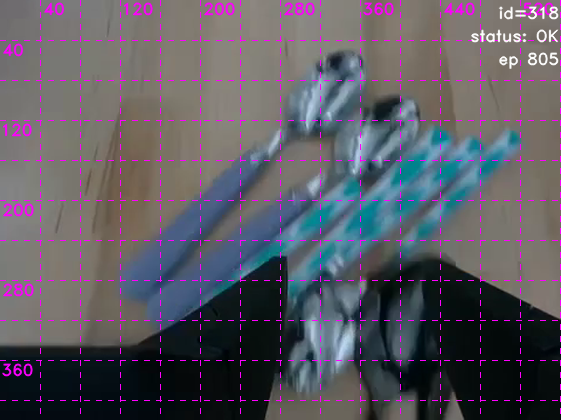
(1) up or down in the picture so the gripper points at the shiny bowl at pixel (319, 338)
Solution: down
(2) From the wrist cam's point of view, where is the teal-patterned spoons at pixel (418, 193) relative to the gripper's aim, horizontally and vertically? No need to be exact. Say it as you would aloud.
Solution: four centimetres to the right / zero centimetres up
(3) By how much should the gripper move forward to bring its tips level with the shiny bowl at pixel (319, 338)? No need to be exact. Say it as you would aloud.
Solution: four centimetres
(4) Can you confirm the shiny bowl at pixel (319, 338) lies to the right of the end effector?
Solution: no
